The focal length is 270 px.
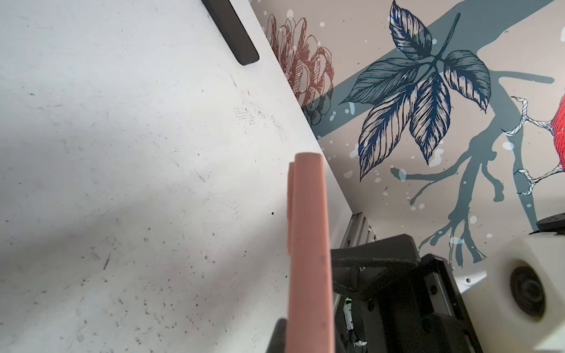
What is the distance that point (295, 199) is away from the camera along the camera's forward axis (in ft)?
0.29

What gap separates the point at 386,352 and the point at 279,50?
25.67 inches

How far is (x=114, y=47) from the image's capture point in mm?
280

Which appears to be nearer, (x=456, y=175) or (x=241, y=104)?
(x=241, y=104)

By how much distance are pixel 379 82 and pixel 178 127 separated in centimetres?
46.6

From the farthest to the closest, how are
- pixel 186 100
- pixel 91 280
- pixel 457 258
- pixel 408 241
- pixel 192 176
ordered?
1. pixel 457 258
2. pixel 186 100
3. pixel 192 176
4. pixel 91 280
5. pixel 408 241

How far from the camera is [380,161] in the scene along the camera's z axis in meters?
0.65

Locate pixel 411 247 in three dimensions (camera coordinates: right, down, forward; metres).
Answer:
(0.083, 0.043, 0.168)

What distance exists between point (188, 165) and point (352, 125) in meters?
0.46

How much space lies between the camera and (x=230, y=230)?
12.28 inches

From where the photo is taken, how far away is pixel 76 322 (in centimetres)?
17.9

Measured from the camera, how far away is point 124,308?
0.20 m

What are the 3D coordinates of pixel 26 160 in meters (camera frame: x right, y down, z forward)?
(-0.168, -0.010, 0.191)

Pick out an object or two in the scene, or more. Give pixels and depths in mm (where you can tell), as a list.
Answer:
- black phone [223,17]: 465 mm
- case [308,253]

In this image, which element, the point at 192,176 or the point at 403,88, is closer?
the point at 192,176

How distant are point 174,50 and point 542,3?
0.61 metres

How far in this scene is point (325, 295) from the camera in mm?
71

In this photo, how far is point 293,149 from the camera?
51.6cm
